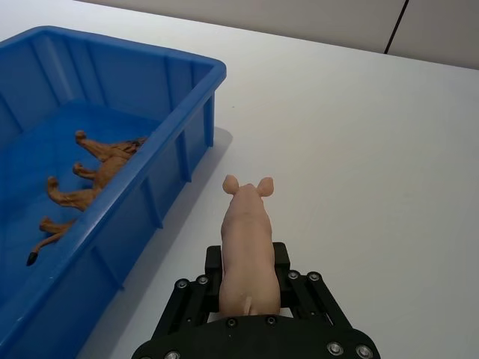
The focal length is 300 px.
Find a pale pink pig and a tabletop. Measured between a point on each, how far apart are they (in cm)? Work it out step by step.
Pale pink pig: at (247, 239), depth ≈ 15.0 cm
Tabletop: at (389, 165), depth ≈ 26.7 cm
Difference in the image plane ≈ 14.0 cm
Depth difference = 26.7 − 15.0 = 11.7 cm
Total distance = √(difference in the image plane² + depth difference²) = √(14.0² + 11.7²) = 18.2 cm
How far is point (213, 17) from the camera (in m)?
0.475
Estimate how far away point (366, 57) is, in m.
0.412
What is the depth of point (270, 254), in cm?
14.9
